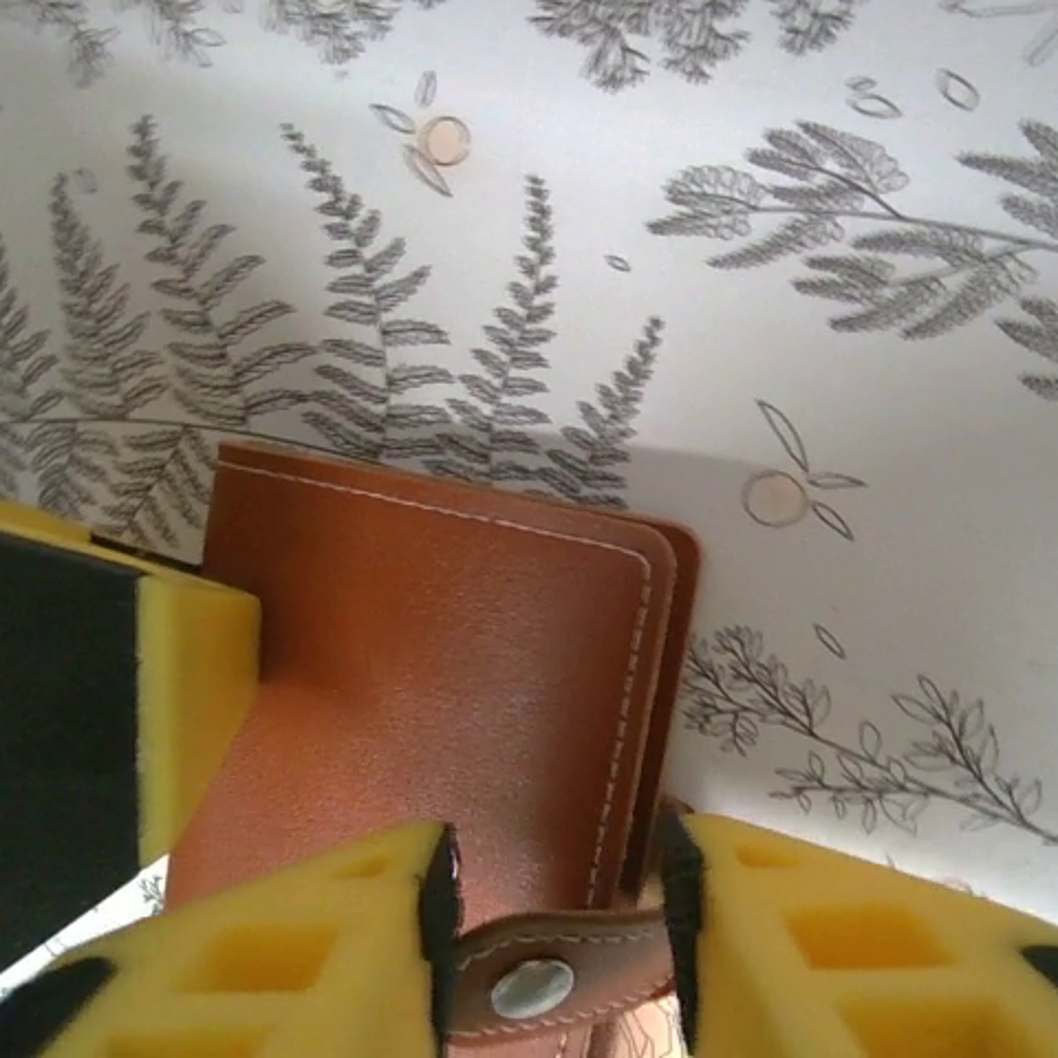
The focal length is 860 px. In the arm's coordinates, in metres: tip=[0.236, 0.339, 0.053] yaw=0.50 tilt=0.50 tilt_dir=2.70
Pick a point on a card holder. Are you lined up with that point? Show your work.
Card holder: at (472, 644)
Spot straight below the gripper: (607, 793)
Gap right in the picture ≈ -0.019 m
Gap up in the picture ≈ 0.019 m
Picture right, in the arm's axes = (cos(yaw), sin(yaw)) = (cos(0.50), sin(0.50)) = (0.878, 0.479)
Picture up, in the arm's axes = (-sin(yaw), cos(yaw)) = (-0.479, 0.878)
Move = gap right · picture right + gap up · picture up = -0.019 · (0.878, 0.479) + 0.019 · (-0.479, 0.878) = (-0.026, 0.008) m
Target = tip + move = (0.236, 0.339) + (-0.026, 0.008) = (0.210, 0.347) m
Distance to move = √((-0.026)² + 0.008²) = 0.027 m
Lined up (within 0.02 m)? 0.027 ≥ 0.02, so no
